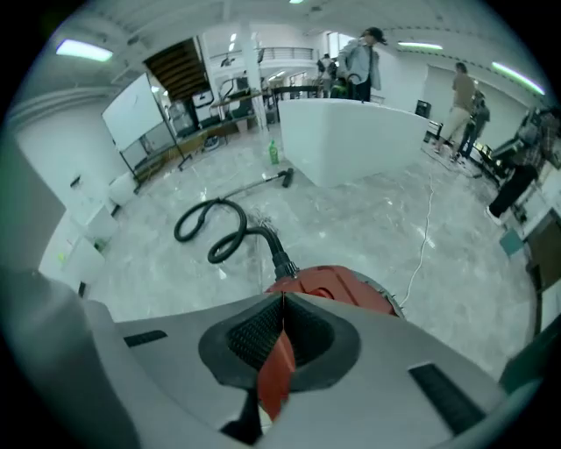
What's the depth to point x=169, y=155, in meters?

2.431

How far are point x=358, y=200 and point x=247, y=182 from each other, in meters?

0.948

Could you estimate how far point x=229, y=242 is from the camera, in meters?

0.768

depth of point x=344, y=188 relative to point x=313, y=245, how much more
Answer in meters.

0.249

